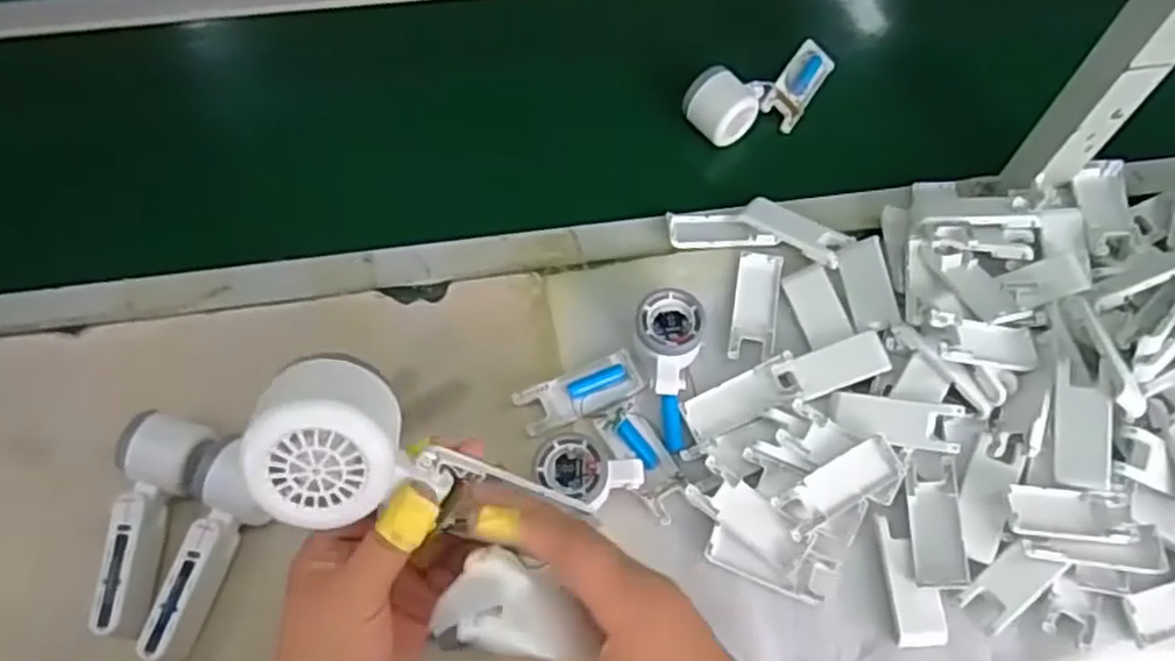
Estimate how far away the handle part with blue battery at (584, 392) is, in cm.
69.4
